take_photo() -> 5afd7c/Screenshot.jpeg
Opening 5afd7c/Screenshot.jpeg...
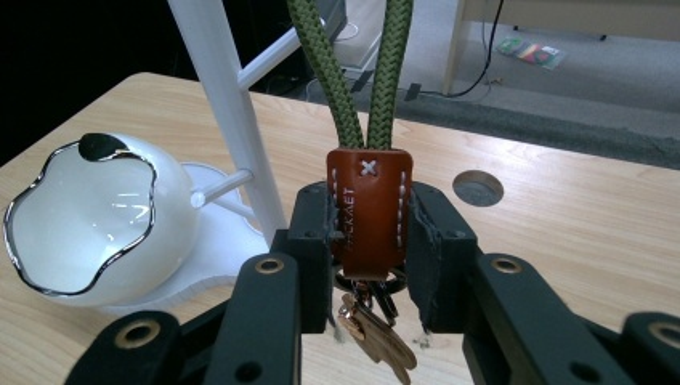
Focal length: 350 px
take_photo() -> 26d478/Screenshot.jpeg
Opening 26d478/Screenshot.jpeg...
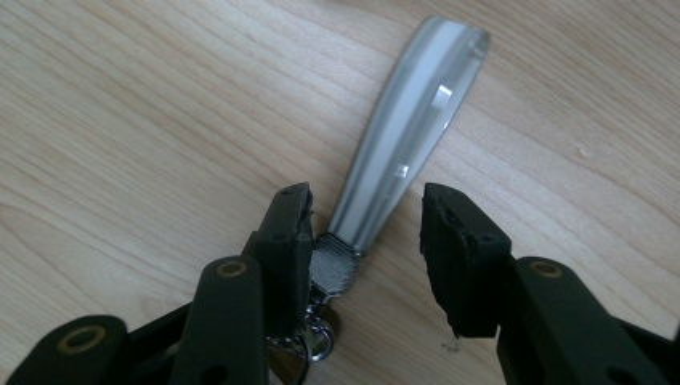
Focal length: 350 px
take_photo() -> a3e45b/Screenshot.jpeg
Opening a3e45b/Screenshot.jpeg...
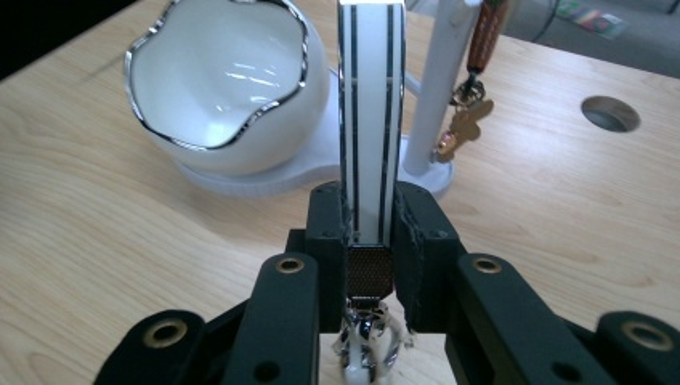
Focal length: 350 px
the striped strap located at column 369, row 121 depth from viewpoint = 8.5 centimetres
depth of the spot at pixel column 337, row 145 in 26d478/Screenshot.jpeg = 11.6 centimetres
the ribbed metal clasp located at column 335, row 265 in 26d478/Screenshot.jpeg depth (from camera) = 11.3 centimetres
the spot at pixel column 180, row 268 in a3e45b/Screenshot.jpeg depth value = 23.7 centimetres
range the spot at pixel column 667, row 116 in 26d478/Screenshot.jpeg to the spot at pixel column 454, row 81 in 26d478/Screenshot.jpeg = 7.6 centimetres
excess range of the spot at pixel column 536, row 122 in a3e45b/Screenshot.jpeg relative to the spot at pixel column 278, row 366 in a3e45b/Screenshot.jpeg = 26.7 centimetres
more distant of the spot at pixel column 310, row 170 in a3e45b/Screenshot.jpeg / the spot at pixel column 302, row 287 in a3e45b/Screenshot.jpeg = the spot at pixel column 310, row 170 in a3e45b/Screenshot.jpeg
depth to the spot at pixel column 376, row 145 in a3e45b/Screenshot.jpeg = 8.7 centimetres
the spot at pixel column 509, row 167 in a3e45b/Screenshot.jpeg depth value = 28.5 centimetres
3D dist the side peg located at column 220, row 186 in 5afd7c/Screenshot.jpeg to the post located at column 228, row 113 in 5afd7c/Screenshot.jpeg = 3.7 centimetres
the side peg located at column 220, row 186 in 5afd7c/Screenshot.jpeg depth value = 16.5 centimetres
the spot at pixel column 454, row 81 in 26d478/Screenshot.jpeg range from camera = 10.9 centimetres
